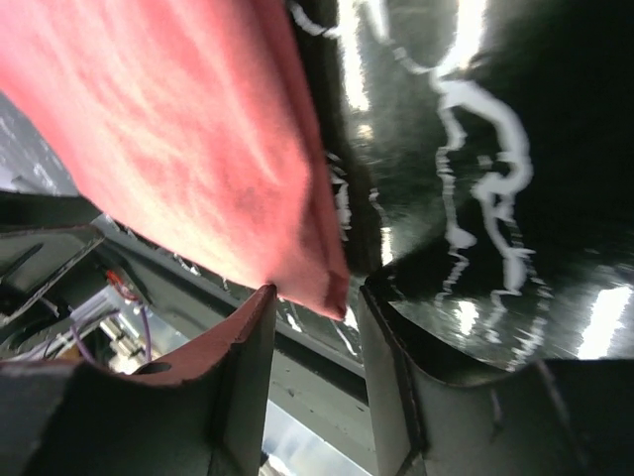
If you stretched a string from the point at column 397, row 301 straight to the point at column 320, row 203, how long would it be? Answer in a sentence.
Taking depth into account, the point at column 397, row 301 and the point at column 320, row 203 are 0.047m apart.
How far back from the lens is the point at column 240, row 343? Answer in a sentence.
The image puts the point at column 240, row 343 at a depth of 0.089m.
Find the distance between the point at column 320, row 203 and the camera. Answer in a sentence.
From the viewpoint of this photo, the point at column 320, row 203 is 0.122m away.
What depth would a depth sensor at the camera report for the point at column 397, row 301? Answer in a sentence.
The point at column 397, row 301 lies at roughly 0.140m from the camera.
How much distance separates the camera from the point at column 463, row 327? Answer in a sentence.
The camera's distance to the point at column 463, row 327 comes out to 0.125m.
